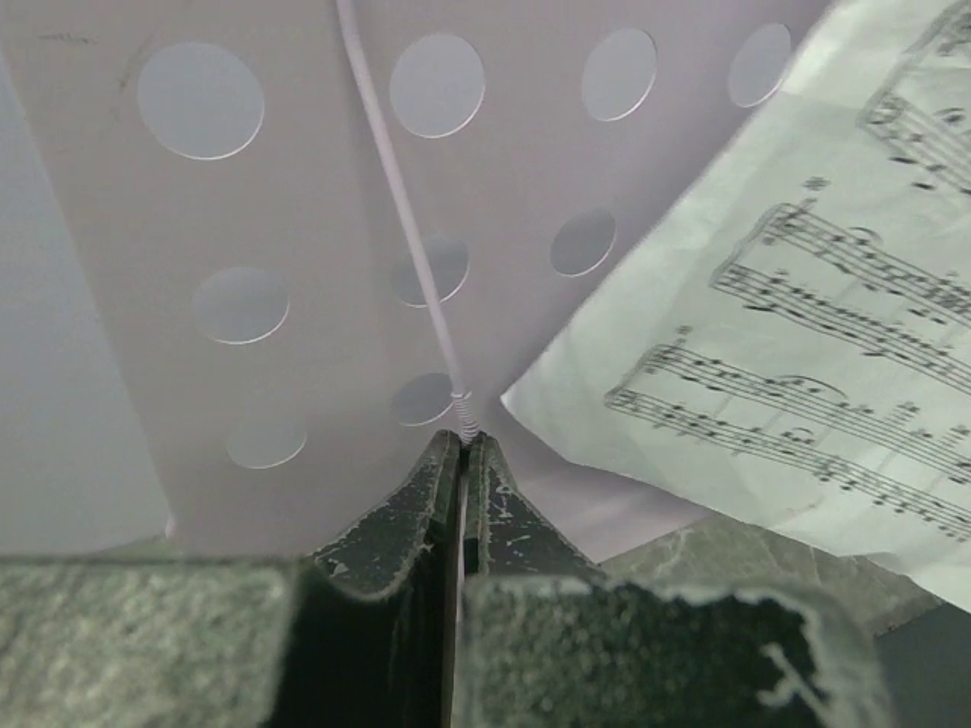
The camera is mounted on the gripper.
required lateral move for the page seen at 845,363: right
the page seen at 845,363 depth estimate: 17.5 centimetres
